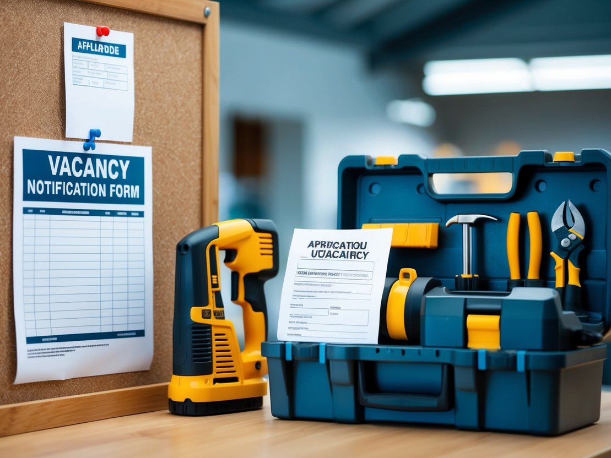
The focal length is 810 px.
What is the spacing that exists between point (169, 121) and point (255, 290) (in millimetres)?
251

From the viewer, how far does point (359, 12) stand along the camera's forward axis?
596 centimetres

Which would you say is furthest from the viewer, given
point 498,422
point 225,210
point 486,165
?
point 225,210

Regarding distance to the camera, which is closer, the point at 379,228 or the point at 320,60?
the point at 379,228

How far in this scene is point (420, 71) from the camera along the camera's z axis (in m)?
7.26

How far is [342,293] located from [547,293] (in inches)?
8.9

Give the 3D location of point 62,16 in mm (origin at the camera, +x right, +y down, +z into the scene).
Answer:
(-286, -251, 955)

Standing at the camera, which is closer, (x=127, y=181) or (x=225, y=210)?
(x=127, y=181)

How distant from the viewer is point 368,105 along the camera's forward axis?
6.68 meters

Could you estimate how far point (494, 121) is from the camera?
7.21m

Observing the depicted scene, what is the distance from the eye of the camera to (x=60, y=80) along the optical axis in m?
0.95

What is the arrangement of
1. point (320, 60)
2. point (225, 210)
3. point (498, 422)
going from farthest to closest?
point (320, 60) → point (225, 210) → point (498, 422)

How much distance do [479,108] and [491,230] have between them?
653 cm

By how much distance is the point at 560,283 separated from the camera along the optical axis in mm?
946

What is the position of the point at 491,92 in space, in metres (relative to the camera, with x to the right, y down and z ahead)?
(1.64, -1.20, 7.11)

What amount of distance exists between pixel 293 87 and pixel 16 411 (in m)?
5.27

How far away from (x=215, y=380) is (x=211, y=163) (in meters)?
0.31

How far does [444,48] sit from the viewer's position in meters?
6.39

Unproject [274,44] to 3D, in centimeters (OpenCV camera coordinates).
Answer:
(-23, -133, 585)

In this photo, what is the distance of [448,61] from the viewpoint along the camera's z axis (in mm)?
6815

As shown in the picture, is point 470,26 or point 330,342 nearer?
point 330,342

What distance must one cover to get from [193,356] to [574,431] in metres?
0.44

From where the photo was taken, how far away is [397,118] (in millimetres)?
7007
